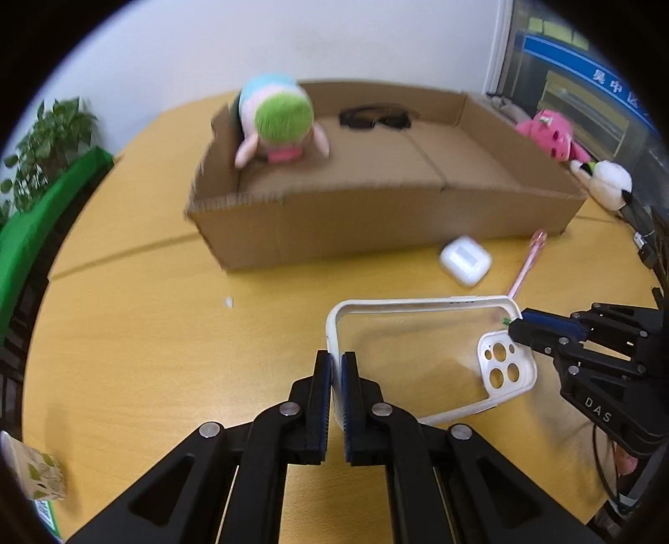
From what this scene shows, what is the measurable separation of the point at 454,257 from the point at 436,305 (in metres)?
0.07

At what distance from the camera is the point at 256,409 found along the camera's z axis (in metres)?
0.15

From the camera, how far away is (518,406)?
0.15m

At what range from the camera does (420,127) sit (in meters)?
0.40

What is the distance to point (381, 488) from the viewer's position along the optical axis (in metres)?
0.12

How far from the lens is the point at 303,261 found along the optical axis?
0.21m

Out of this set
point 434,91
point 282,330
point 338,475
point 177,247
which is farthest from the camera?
point 434,91

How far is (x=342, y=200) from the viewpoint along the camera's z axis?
151 millimetres

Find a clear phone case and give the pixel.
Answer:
(418,352)

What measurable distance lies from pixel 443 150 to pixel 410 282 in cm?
28.1

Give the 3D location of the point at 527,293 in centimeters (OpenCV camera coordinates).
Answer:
(19.1, 0.5, 20.7)

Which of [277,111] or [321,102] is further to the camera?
[321,102]

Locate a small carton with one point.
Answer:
[38, 473]

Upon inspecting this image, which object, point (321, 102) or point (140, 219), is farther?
point (321, 102)

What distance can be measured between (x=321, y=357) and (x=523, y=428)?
0.563 feet

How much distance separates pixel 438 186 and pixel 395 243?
6.7 cm

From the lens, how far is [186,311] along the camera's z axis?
191 millimetres

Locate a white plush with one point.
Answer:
[608, 184]

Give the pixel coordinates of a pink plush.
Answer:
[550, 134]

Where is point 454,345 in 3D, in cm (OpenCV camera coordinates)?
(9.0, 4.3, 18.0)

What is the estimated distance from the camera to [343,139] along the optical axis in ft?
1.13

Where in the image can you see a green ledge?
(38,218)
